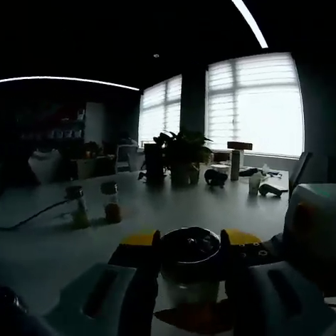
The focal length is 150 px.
(1) I'm checking: the seasoning bottle at pixel (189, 260) further than 0.065 m from the camera?
Solution: Yes
(2) For this image, determine the depth of the point at (239, 62). Roughly is fine.
Solution: Maybe 1.9 m.
(3) From the camera's point of view, is the point at (144, 125) or the point at (306, 94) farther away?
Solution: The point at (144, 125) lies farther out.
(4) The point at (169, 108) vs the point at (221, 137): how much deeper into the scene is the first? Roughly is fine.
Solution: My estimate is 0.9 m.
